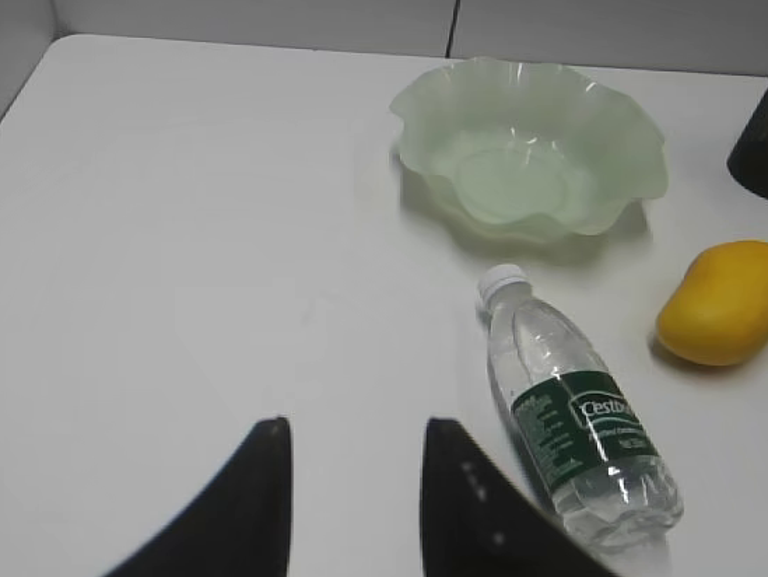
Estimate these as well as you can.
Where does the bottle @ 606,476 sit, left or right, with respect to the gripper? Tell me briefly.
Right, I think.
you're the gripper. is the mango @ 726,308 less than 63 centimetres from your fingertips?
yes
Tell me which way, left or right, the TCP should go for the white cap @ 500,275. Tell me briefly.
right
Robot, how far forward along the approach axis is the white cap @ 500,275 from your fingertips (centimeters)? A rough figure will do. Tell me briefly.
Still 32 centimetres.
